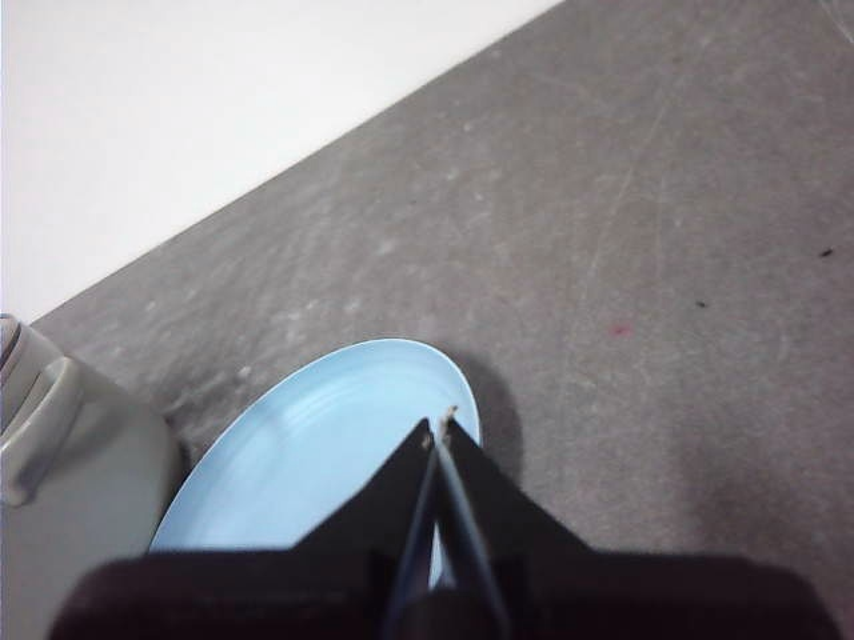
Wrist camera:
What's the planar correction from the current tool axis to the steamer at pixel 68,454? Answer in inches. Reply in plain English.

The in-plane displacement from the gripper axis to the steamer at pixel 68,454 amounts to 7.1in left and 3.8in down.

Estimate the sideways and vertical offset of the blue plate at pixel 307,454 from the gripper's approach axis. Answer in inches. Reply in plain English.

To line the gripper up with the blue plate at pixel 307,454 in its own frame, it should move 2.9in left and 5.0in down.

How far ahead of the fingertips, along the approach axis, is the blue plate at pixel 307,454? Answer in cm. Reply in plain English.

Moving straight along its axis, the tool tip reaches the level of the blue plate at pixel 307,454 after 18.1cm.

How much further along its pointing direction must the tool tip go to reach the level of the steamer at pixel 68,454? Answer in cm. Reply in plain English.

The approach depth from the fingertips to the steamer at pixel 68,454 is about 13.8cm.

